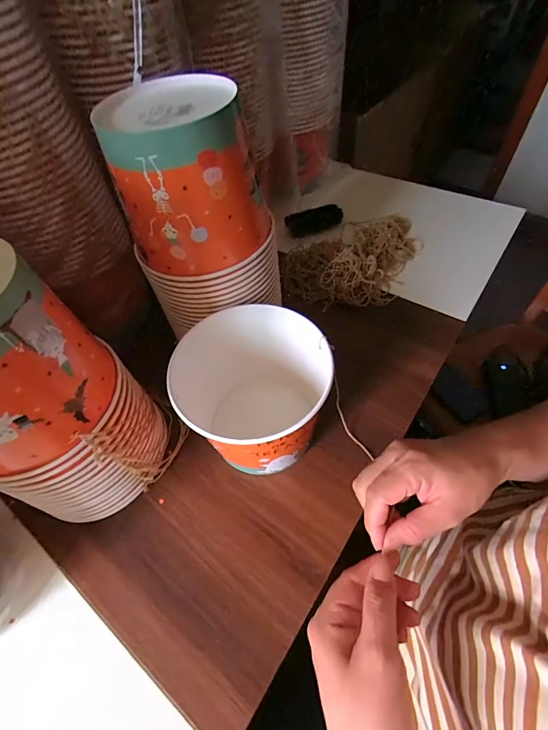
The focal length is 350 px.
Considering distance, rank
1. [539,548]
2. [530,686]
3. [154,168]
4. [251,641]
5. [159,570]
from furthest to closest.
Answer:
[159,570] > [251,641] > [154,168] > [539,548] > [530,686]

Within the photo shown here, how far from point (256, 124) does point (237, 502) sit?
1.989 ft

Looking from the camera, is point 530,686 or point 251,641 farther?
point 251,641

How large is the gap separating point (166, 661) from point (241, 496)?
0.158m

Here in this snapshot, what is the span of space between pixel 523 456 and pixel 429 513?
0.095 m

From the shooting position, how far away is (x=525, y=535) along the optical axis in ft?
0.858

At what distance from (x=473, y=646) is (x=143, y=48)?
622 millimetres

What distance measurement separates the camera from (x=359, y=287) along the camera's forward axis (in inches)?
21.76

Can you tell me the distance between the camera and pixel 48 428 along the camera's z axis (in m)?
0.281

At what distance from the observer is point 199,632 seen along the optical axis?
1.103 ft

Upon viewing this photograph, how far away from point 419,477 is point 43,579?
0.411 meters

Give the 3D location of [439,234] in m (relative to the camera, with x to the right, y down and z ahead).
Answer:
(0.409, -0.322, 0.855)

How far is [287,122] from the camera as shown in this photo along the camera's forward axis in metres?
0.674

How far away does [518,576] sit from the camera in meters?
0.257

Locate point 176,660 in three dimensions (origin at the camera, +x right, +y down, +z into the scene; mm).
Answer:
(-89, 271, 325)

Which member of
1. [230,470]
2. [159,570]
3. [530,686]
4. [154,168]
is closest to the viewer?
[530,686]

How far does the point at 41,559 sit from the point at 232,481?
9.17 inches

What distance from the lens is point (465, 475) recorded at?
261mm

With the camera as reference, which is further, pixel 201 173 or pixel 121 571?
pixel 121 571

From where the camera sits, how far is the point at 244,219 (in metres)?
0.351

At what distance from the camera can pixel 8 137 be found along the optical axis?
320 mm

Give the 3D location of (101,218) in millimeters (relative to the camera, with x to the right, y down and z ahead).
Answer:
(-210, -179, 423)

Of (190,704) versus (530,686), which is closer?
(530,686)
